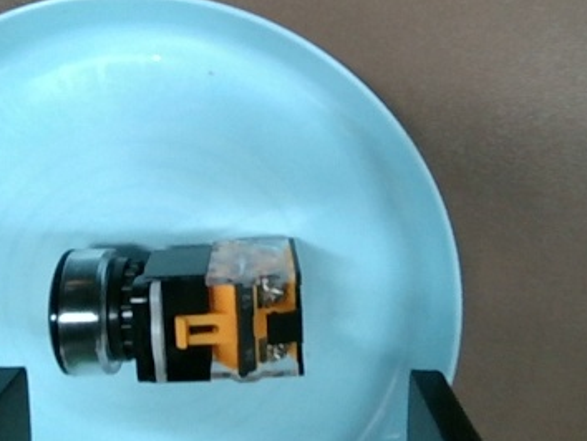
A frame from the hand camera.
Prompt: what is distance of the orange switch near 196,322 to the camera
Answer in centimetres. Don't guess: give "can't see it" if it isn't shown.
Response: 16.7

